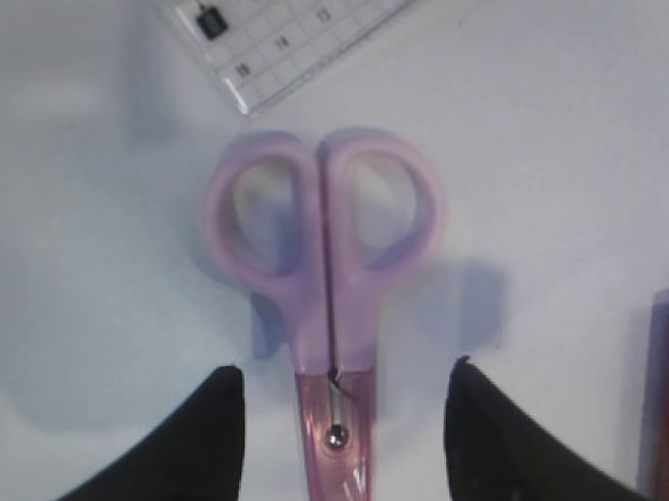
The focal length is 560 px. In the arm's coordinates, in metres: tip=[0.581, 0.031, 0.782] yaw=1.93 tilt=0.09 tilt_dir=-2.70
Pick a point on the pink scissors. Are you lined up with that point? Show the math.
Pink scissors: at (325, 264)
Spot straight below the gripper: (345, 375)
Offset right in the picture ≈ -0.005 m
Offset up in the picture ≈ 0.027 m
Picture right, in the arm's axes = (cos(yaw), sin(yaw)) = (cos(1.93), sin(1.93)) = (-0.352, 0.936)
Picture up, in the arm's axes = (-sin(yaw), cos(yaw)) = (-0.936, -0.352)
Move = offset right × picture right + offset up × picture up = -0.005 × (-0.352, 0.936) + 0.027 × (-0.936, -0.352) = (-0.024, -0.014) m
Target = tip + move = (0.581, 0.031) + (-0.024, -0.014) = (0.557, 0.017) m
Distance to move = √((-0.024)² + (-0.014)²) = 0.028 m
Lined up (within 0.02 m)? 0.028 ≥ 0.02, so no
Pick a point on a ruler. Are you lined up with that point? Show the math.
Ruler: at (284, 39)
Spot straight below the gripper: (345, 375)
Offset right in the picture ≈ -0.013 m
Offset up in the picture ≈ 0.074 m
Picture right, in the arm's axes = (cos(yaw), sin(yaw)) = (cos(1.93), sin(1.93)) = (-0.352, 0.936)
Picture up, in the arm's axes = (-sin(yaw), cos(yaw)) = (-0.936, -0.352)
Move = offset right × picture right + offset up × picture up = -0.013 × (-0.352, 0.936) + 0.074 × (-0.936, -0.352) = (-0.065, -0.038) m
Target = tip + move = (0.581, 0.031) + (-0.065, -0.038) = (0.516, -0.007) m
Distance to move = √((-0.065)² + (-0.038)²) = 0.075 m
Lined up (within 0.02 m)? 0.075 ≥ 0.02, so no
